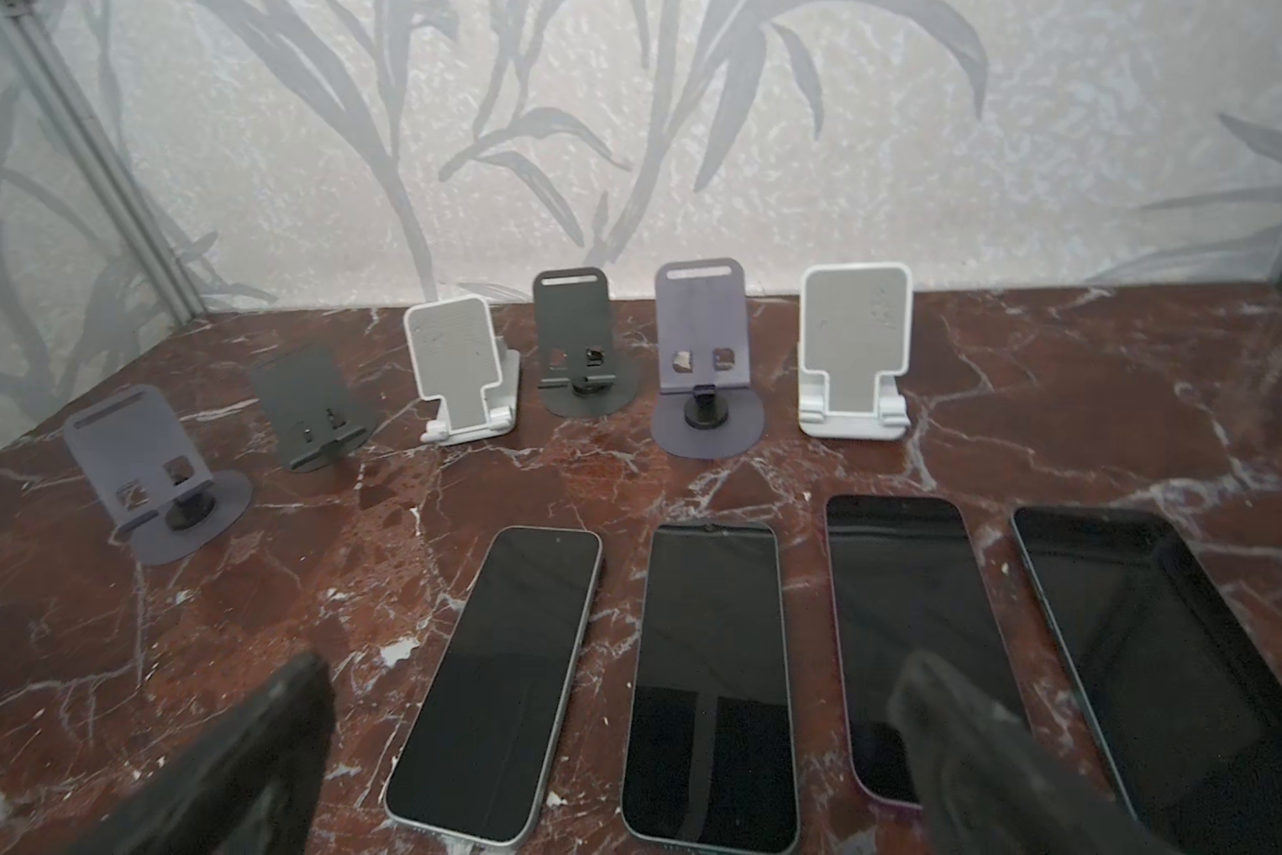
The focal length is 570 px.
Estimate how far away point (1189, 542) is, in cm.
28.6
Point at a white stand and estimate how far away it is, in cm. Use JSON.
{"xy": [455, 370], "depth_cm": 43.8}
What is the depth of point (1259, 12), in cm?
39.6
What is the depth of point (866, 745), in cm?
23.4
